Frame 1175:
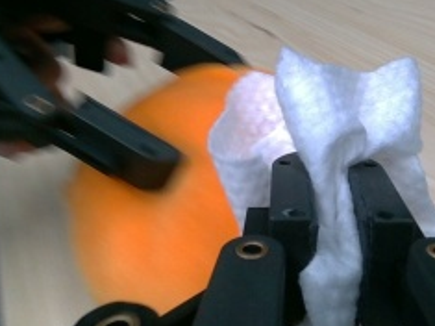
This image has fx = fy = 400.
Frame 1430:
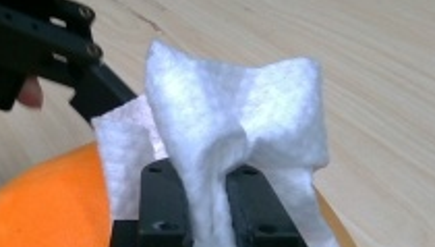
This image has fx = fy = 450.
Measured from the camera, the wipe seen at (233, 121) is 9.9 cm away.
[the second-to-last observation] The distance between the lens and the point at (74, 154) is 12.5 cm.
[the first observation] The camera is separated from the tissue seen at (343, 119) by 9.0 cm.
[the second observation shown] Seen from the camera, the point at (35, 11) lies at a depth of 18.6 cm.
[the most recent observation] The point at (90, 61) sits 17.8 cm from the camera.
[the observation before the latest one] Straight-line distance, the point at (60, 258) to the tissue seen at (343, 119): 21.1 cm.
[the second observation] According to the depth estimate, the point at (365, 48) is 37.6 cm from the camera.
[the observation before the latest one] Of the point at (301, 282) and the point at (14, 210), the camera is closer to the point at (301, 282).
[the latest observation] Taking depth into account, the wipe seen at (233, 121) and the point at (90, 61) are 9.9 cm apart.
